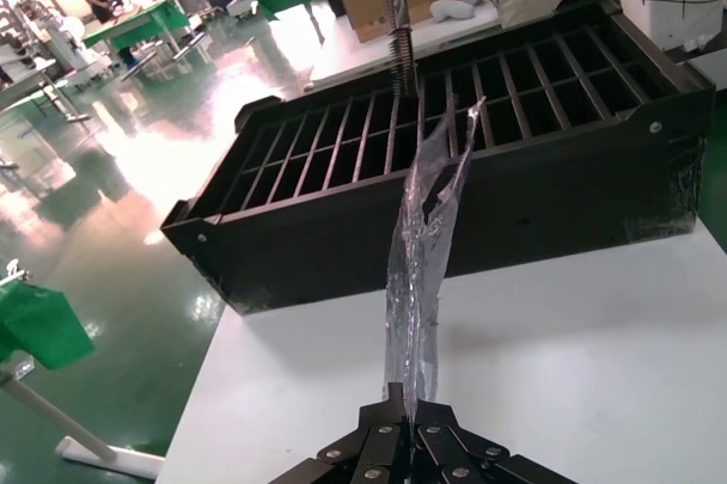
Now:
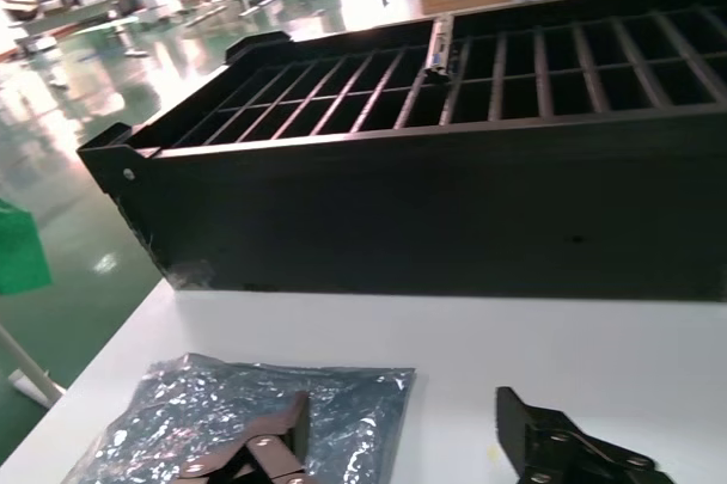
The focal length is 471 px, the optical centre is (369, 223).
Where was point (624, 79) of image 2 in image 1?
[538, 100]
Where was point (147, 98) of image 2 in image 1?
[103, 161]
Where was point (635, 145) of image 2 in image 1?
[549, 153]
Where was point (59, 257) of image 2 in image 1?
hidden
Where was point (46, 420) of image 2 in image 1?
[185, 431]
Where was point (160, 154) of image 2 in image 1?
[223, 219]
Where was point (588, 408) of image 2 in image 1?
[559, 321]
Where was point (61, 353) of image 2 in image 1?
[94, 417]
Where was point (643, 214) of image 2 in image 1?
[566, 192]
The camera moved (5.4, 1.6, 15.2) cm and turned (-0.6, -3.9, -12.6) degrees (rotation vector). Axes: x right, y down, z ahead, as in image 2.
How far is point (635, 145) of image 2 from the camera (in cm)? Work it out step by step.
Same point in image 1: (549, 153)
Lens distortion: small
With the camera's turn undone = (549, 153) rotated by (0.6, 3.9, 12.6) degrees = (599, 192)
Disparity in y = 192 - 145 = 47 px
Pixels from centre = 192 - 223 = -31 px
Depth = (focal length · move down - pixels from centre · move ahead) / disparity = (471 · 1.6 - (-31) · 15.2) / 47 = (753.6 - (-471.2)) / 47 = 1224.8 / 47 = 26.1 cm
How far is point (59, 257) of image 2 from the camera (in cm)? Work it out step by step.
Same point in image 1: hidden, so can't triangulate
Estimated depth ≈ 209.0 cm
